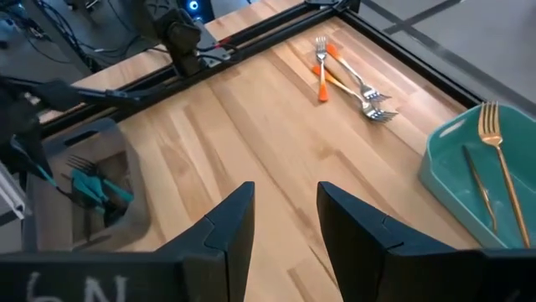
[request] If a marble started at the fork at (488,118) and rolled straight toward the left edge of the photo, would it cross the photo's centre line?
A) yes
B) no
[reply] A) yes
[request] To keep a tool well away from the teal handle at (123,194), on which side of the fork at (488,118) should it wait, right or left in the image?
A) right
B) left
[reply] A) right
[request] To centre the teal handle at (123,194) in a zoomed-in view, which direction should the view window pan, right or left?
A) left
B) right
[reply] A) left
